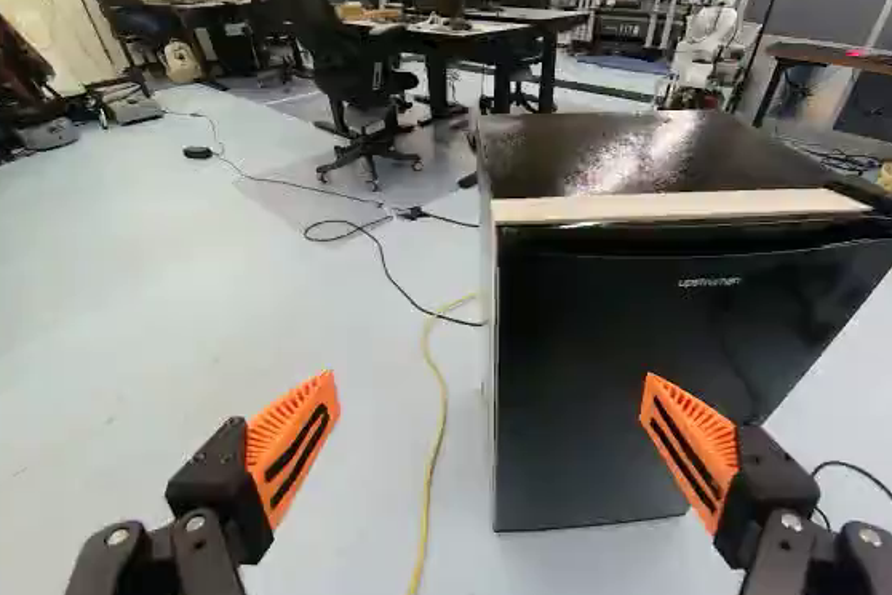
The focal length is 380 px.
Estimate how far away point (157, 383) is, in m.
1.21
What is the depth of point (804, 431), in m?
1.09
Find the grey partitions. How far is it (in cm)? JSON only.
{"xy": [835, 7], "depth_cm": 232.1}
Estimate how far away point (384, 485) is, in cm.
95.8
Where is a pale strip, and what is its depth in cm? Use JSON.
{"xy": [667, 208], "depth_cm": 41.6}
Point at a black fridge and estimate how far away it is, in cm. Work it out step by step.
Location: (589, 381)
Edges: (491, 324), (859, 308)
Size in the image = √((859 − 491)² + (324 − 308)²) = 368 px
Real size ≈ 46.0 cm
Distance from the camera = focal length × real size / size in the image = 380 × 46.0 / 368 = 47.5 cm
